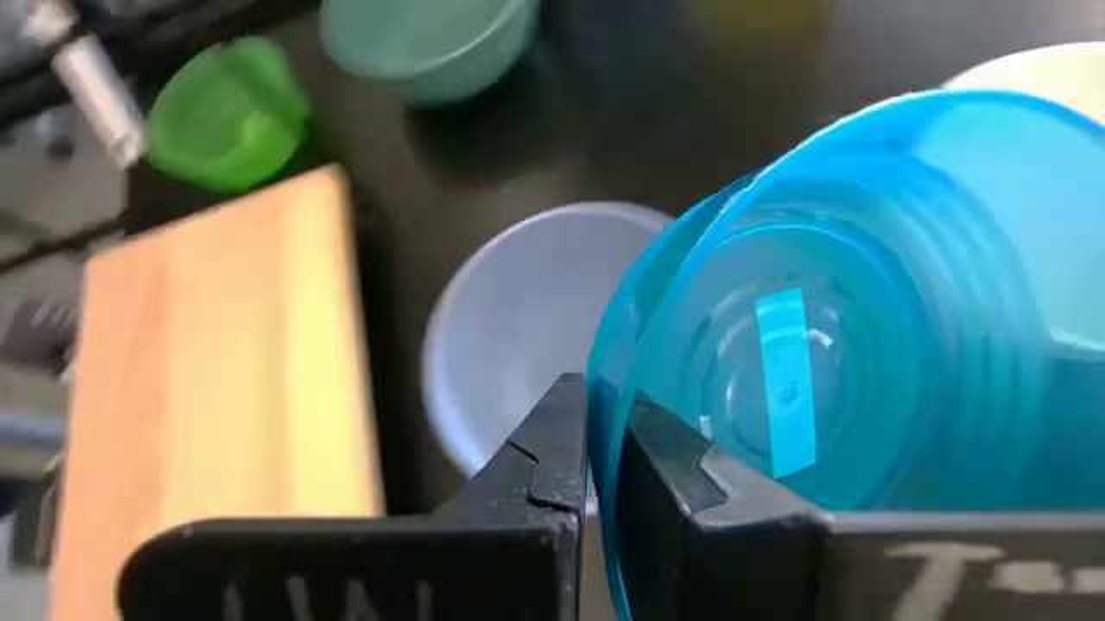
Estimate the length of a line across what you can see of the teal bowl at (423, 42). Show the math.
Physical size ≈ 13.3 cm
Edges: (327, 53), (522, 53)
Size in pixels = 522 − 327 = 195 px
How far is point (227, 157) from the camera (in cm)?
42.8
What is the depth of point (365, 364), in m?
0.327
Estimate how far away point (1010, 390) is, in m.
0.133
